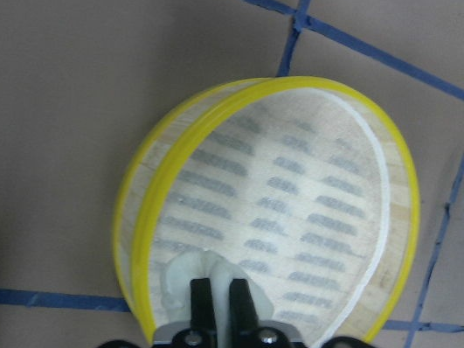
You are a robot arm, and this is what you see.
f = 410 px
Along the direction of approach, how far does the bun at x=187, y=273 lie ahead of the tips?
Roughly 1 cm ahead of the tips.

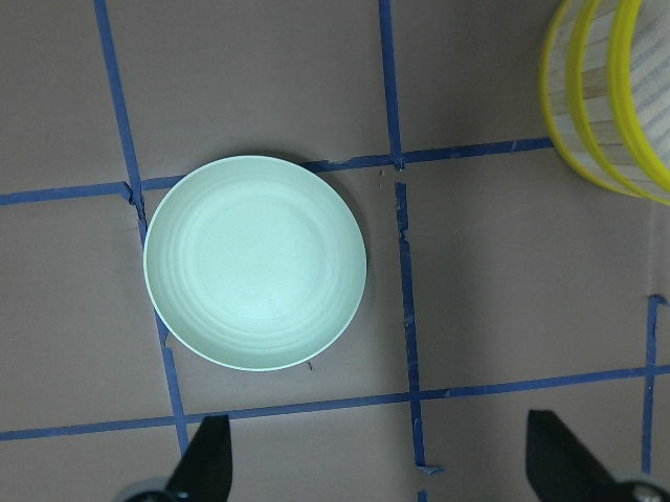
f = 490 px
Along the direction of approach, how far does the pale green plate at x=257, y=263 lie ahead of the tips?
Roughly 30 cm ahead of the tips.

